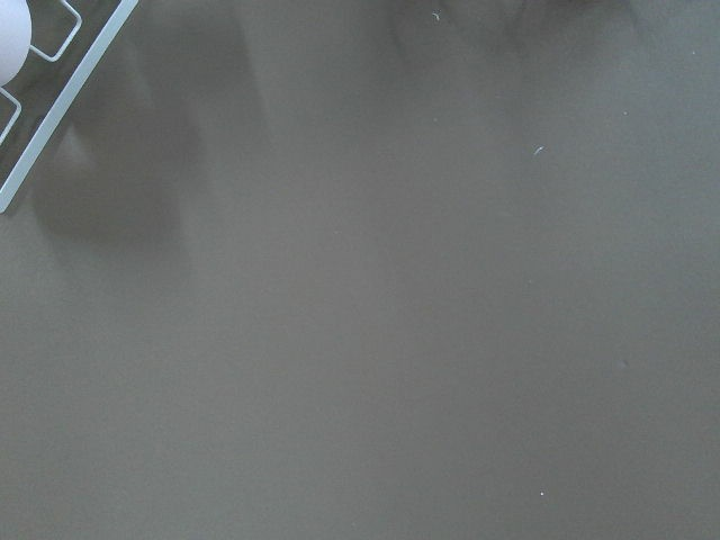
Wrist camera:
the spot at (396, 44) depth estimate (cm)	41.6
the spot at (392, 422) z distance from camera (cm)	37.5
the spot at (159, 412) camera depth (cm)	38.6
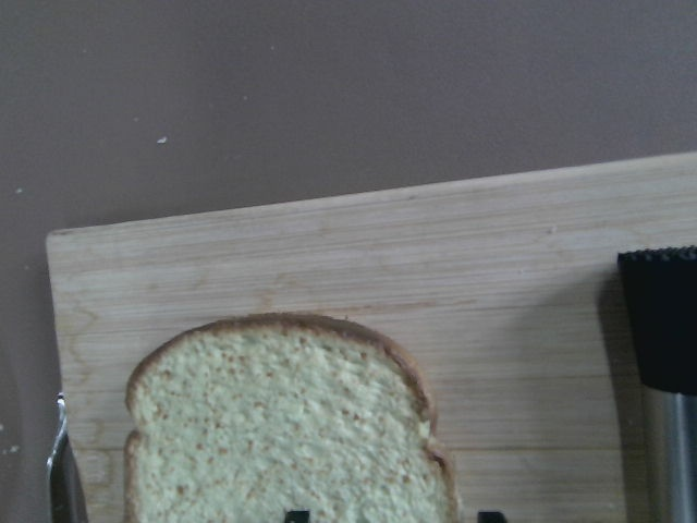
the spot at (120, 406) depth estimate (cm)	19.1
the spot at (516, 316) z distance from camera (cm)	16.3
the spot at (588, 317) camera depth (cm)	15.9
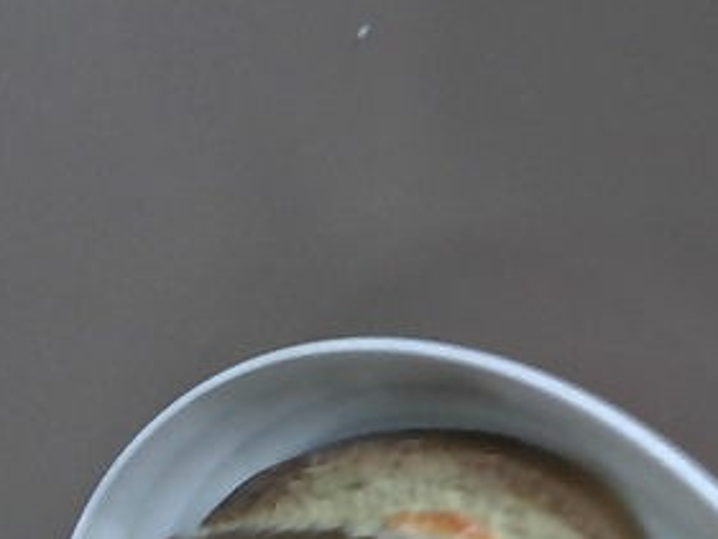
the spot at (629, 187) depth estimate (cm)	21.7
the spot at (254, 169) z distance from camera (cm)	26.7
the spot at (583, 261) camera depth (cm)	22.3
